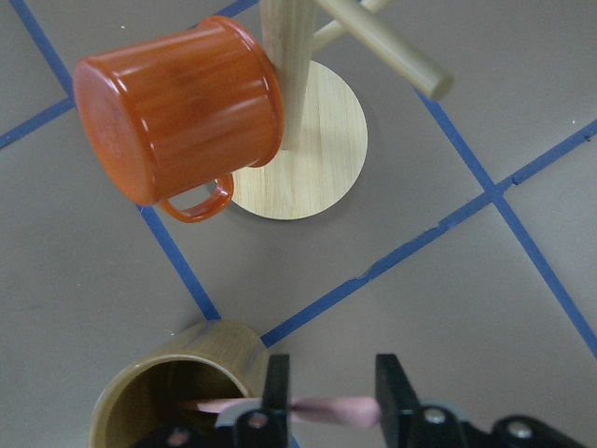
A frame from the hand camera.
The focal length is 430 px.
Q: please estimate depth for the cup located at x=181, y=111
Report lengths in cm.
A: 17.5 centimetres
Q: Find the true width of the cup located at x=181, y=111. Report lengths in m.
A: 0.092 metres
